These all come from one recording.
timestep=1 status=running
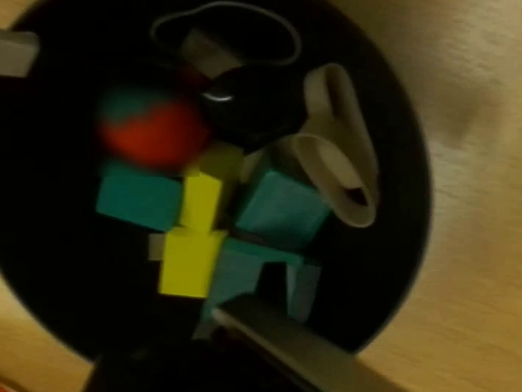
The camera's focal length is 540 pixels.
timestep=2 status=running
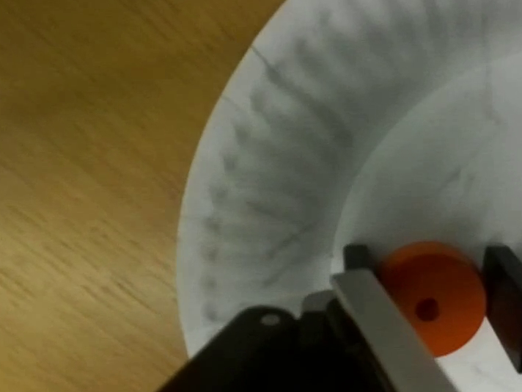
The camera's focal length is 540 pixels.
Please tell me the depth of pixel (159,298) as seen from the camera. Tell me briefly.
Approximately 18.8 cm.
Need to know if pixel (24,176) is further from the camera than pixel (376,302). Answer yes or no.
Yes.
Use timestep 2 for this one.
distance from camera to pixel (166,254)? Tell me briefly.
Roughly 18.3 cm from the viewpoint.
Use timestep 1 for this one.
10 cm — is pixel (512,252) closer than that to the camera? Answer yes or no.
No.
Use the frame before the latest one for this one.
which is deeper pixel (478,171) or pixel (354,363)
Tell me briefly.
I'd go with pixel (478,171).
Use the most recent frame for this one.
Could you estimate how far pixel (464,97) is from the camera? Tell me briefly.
Roughly 15.1 cm from the viewpoint.
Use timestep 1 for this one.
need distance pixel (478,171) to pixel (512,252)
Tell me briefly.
The distance is about 4.8 cm.
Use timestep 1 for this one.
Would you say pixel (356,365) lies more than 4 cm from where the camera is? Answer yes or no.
Yes.
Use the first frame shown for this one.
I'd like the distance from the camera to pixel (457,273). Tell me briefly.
27.2 cm.
